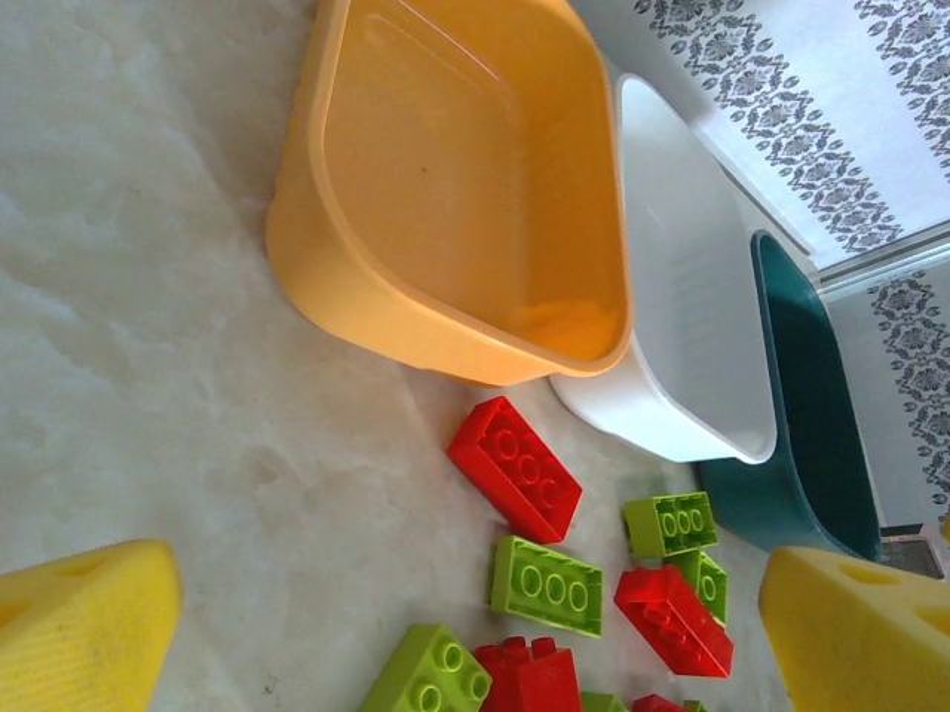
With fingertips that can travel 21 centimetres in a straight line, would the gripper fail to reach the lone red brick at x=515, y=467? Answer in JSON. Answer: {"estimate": false}
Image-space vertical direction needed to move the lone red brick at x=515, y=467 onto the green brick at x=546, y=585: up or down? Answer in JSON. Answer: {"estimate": "down"}
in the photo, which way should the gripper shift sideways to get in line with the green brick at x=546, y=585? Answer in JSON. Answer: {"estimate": "right"}
